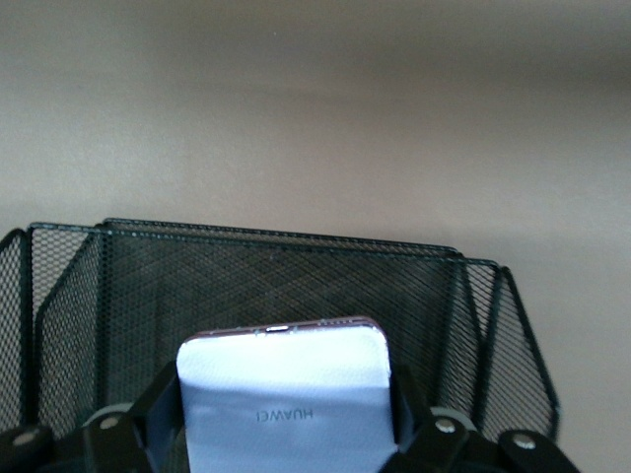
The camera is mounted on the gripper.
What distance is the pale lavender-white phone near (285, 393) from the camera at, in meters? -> about 0.13 m
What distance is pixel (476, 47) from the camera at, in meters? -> about 0.26 m
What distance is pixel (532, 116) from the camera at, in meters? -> about 0.26 m
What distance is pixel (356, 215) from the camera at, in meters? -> about 0.26 m
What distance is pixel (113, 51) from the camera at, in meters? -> about 0.25 m
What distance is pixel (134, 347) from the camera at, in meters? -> about 0.26 m
